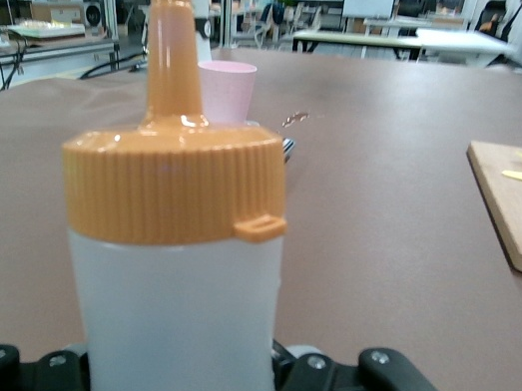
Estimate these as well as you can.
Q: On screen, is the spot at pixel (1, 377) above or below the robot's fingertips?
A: In the photo, the spot at pixel (1, 377) is below the robot's fingertips.
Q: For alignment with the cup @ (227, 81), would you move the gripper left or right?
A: The answer is right.
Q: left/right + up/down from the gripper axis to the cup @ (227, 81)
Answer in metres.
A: Go 0.015 metres right and 0.147 metres up.
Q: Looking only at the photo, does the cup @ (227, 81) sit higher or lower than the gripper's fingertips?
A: The cup @ (227, 81) is higher in the photo.
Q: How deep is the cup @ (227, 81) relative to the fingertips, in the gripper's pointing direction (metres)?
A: The cup @ (227, 81) is 0.323 metres ahead.
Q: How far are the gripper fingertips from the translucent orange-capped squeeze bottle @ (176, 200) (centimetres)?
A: Approximately 10.7 centimetres.
